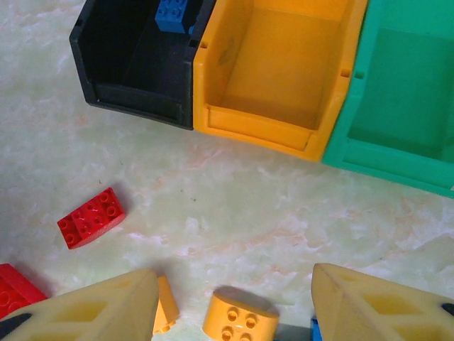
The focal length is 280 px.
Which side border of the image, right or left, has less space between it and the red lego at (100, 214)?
Left.
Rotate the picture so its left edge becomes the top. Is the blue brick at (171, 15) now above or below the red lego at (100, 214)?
Below.
